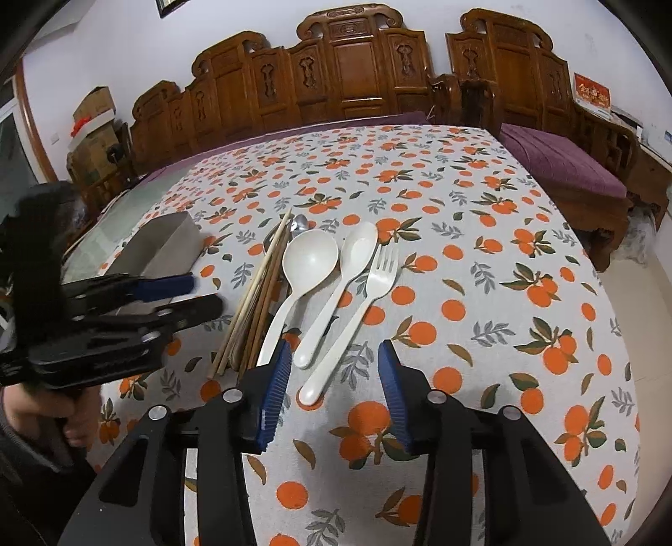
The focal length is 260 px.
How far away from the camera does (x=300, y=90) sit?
103.5 cm

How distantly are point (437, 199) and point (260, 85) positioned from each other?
1.318 meters

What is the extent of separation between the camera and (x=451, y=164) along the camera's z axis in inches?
14.52

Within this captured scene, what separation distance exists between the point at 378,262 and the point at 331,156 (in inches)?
12.39

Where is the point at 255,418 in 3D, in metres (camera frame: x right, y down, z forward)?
(-0.023, 0.039, 0.065)

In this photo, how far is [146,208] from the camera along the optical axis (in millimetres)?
559

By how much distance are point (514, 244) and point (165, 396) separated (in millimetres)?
387

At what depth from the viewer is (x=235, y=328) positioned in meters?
0.218

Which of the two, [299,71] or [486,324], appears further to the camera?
[299,71]

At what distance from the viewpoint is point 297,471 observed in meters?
0.138

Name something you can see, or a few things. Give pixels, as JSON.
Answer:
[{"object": "purple cushion", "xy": [563, 168]}]

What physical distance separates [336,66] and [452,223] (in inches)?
47.00

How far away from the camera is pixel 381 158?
0.418m

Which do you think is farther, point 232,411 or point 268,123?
point 268,123

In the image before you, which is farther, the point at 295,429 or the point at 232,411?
the point at 295,429

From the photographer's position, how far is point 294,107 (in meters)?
1.098

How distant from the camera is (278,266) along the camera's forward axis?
0.249 metres

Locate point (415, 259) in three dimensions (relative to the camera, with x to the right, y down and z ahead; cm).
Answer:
(7.9, -2.3, 24.3)
